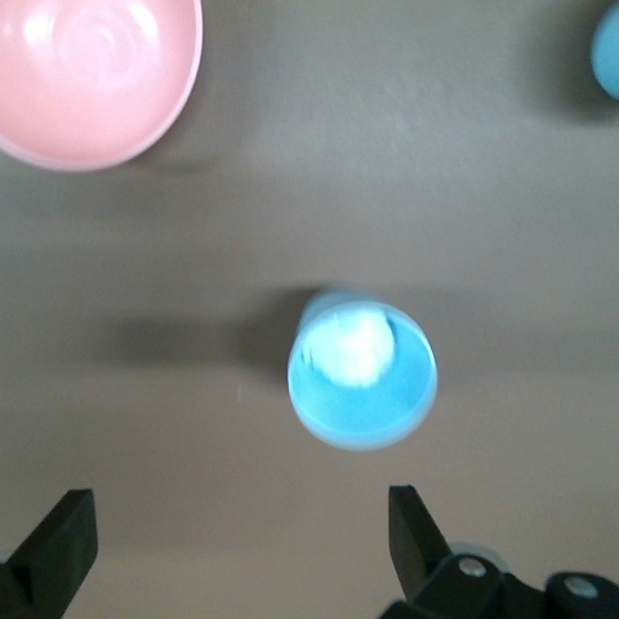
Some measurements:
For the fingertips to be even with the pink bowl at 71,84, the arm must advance 14cm.
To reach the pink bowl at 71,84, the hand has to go left.
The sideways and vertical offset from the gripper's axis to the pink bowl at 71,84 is 11cm left and 18cm up.
